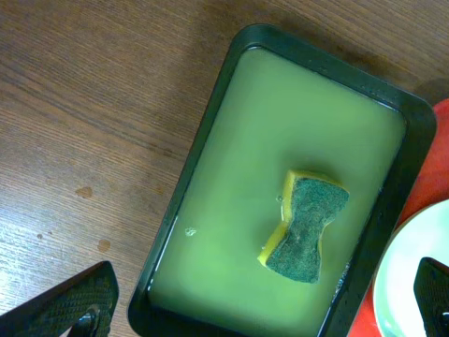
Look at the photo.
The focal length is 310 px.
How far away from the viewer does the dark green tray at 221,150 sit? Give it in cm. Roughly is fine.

28 cm.

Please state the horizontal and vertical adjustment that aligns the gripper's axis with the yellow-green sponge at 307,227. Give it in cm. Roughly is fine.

3 cm to the right, then 9 cm down.

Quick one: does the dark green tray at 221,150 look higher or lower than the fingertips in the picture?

Higher.

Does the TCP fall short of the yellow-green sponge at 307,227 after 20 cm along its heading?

No.

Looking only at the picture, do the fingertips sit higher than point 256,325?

Yes.

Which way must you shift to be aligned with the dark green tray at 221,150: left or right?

Left.

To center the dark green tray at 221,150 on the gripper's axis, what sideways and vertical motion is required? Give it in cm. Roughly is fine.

4 cm to the left, then 3 cm down.

